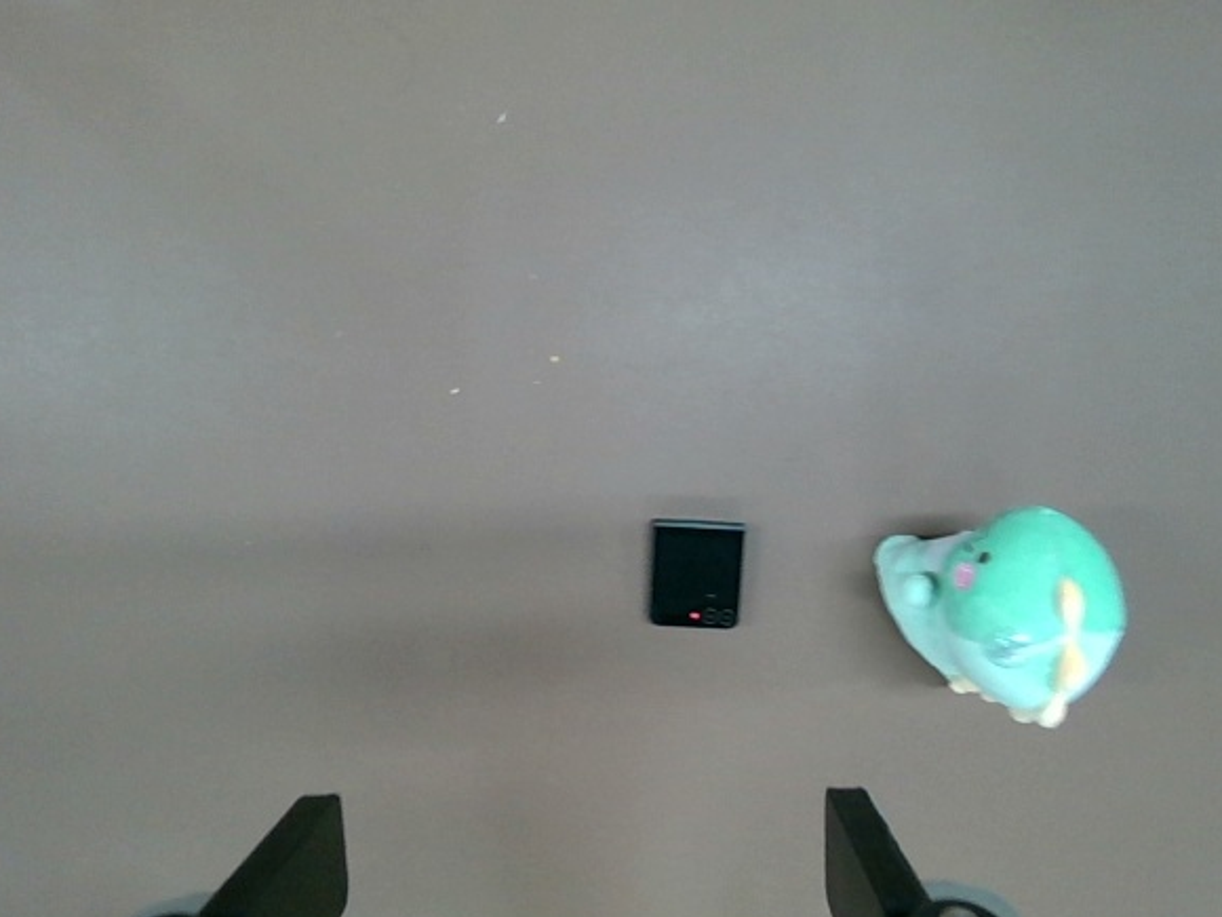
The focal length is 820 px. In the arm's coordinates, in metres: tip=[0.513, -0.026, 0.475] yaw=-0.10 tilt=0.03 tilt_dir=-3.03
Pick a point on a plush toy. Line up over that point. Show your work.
Plush toy: pixel (1001, 608)
Going straight down, the gripper lands at: (638, 510)
Error right in the picture: about 0.216 m
Error up in the picture: about -0.041 m
Picture right, in the arm's axes = (cos(yaw), sin(yaw)) = (cos(-0.10), sin(-0.10)) = (0.995, -0.100)
Picture up, in the arm's axes = (-sin(yaw), cos(yaw)) = (0.100, 0.995)
Move = error right * picture right + error up * picture up = 0.216 * (0.995, -0.100) + (-0.041) * (0.100, 0.995) = (0.211, -0.062) m
New position = tip + move = (0.513, -0.026) + (0.211, -0.062) = (0.724, -0.088) m
Length of the move = sqrt(0.211^2 + (-0.062)^2) = 0.220 m
Already lined up (within 0.02 m)? 0.220 >= 0.02, so no
